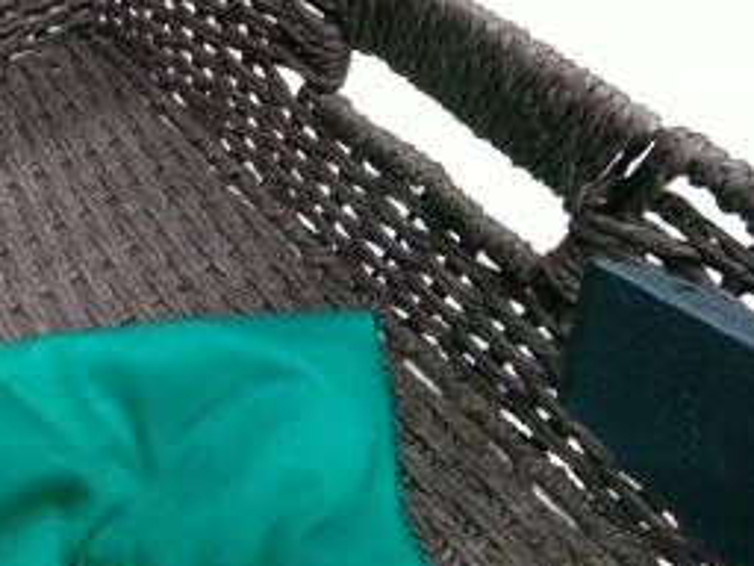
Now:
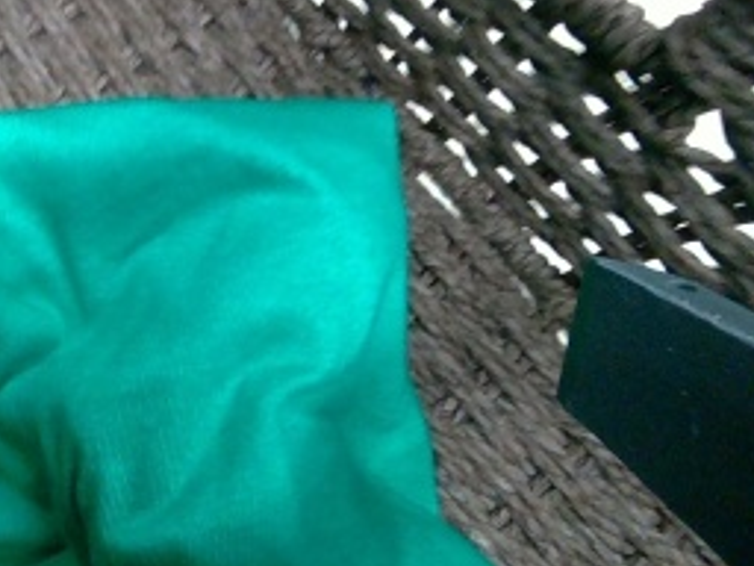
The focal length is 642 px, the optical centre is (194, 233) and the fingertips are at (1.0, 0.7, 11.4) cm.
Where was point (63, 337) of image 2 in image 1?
[136, 496]
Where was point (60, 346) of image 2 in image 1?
[135, 503]
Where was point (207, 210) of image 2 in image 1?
[239, 396]
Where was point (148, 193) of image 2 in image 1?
[197, 385]
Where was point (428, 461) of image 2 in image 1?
out of view
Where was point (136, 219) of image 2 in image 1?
[189, 405]
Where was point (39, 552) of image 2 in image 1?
out of view
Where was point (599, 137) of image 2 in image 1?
[524, 330]
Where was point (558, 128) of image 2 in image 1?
[496, 323]
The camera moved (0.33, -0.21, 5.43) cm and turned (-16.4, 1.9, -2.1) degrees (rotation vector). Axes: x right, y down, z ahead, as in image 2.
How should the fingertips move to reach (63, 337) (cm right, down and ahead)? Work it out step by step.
In image 1: (136, 496)
Lens distortion: small
With the camera's turn undone = (136, 496) rotated by (16.4, -1.9, 2.1) degrees = (113, 297)
Disparity in x = 113 − 63 = 50 px
Pixels from centre = 113 − 194 = -81 px
Depth = (focal length × move right − pixels from centre × move ahead) ÷ disparity = (642 × 0.33 − (-81) × 5.43) ÷ 50 = (211.86 − (-439.83)) ÷ 50 = 651.69 ÷ 50 = 13.0 cm
Right of the camera = (x − centre x) × depth ÷ focal length = (63 − 194) × 13.0 ÷ 642 = -2.7 cm
Down from the camera = (y − centre y) × depth ÷ focal length = (337 − 233) × 13.0 ÷ 642 = 2.1 cm
Offset = (right, down, depth) − fingertips = (-2.7, 2.1, 13.0) − (1.0, 0.7, 11.4) = (-3.7, 1.4, 1.6) cm
Would closing now pinch that exact spot? no
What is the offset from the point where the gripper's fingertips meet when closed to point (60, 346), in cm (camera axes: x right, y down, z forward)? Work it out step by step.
In image 1: (135, 503)
Lens distortion: small
With the camera's turn undone = (135, 503) rotated by (16.4, -1.9, 2.1) degrees = (112, 303)
Disparity in x = 112 − 60 = 52 px
Pixels from centre = 112 − 194 = -82 px
Depth = (focal length × move right − pixels from centre × move ahead) ÷ disparity = (642 × 0.33 − (-82) × 5.43) ÷ 52 = (211.86 − (-445.26)) ÷ 52 = 657.12 ÷ 52 = 12.6 cm
Right of the camera = (x − centre x) × depth ÷ focal length = (60 − 194) × 12.6 ÷ 642 = -2.6 cm
Down from the camera = (y − centre y) × depth ÷ focal length = (346 − 233) × 12.6 ÷ 642 = 2.2 cm
Offset = (right, down, depth) − fingertips = (-2.6, 2.2, 12.6) − (1.0, 0.7, 11.4) = (-3.6, 1.5, 1.2) cm
Would closing now pinch that exact spot? maybe
